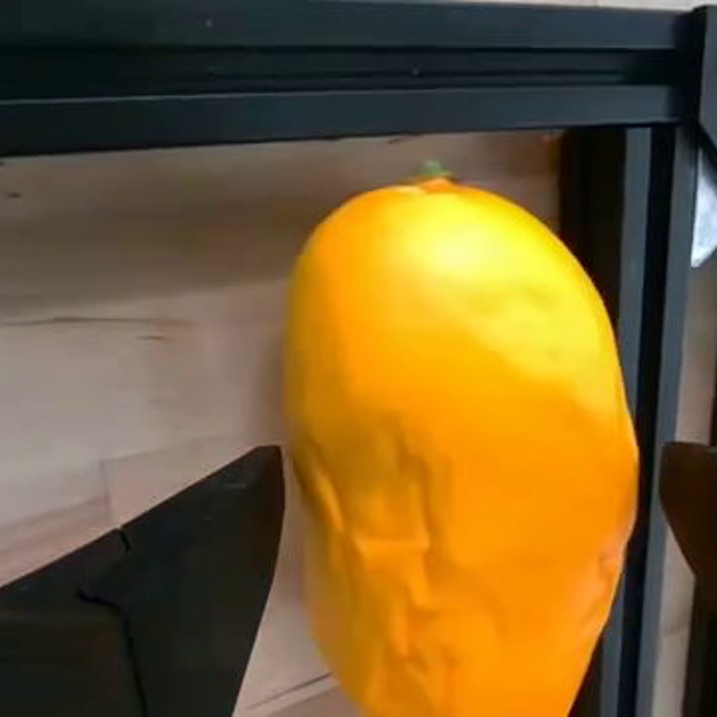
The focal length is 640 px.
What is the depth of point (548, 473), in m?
0.098
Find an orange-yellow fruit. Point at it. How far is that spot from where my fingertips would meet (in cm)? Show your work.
Where the fingertips would meet: pixel (479, 466), depth ≈ 10.9 cm
Orange-yellow fruit: pixel (453, 439), depth ≈ 9.4 cm
Ahead = object depth - fingertip depth = 9.4 - 10.9 = -1.5 cm
Right of the fingertips ≈ -0.5 cm
Down from the fingertips ≈ -0.7 cm
Straight-line distance = √(ahead² + right² + down²) = √((-1.5)² + (-0.5)² + (-0.7)²) = 1.7 cm
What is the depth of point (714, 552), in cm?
8.9
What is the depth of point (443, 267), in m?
0.094
